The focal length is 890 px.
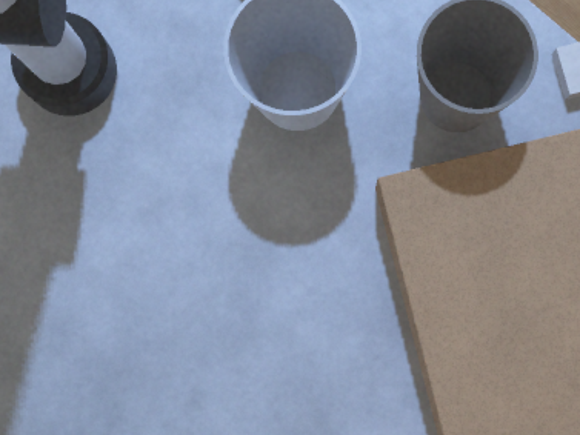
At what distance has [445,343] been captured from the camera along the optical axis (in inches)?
24.09

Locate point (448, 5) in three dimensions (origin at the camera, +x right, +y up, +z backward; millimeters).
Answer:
(104, 139, -592)

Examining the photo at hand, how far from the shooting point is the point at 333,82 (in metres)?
0.68

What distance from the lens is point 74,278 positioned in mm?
673

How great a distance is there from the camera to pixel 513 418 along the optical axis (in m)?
0.60

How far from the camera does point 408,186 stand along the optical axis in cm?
63.0

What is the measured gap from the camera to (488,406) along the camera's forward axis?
604mm

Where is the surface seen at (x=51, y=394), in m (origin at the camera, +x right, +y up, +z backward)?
(-0.175, -0.130, -0.660)

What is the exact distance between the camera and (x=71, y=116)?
0.69 meters

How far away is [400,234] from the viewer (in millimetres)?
625

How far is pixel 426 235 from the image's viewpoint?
624mm

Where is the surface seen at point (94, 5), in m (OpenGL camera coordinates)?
(-0.149, 0.162, -0.705)
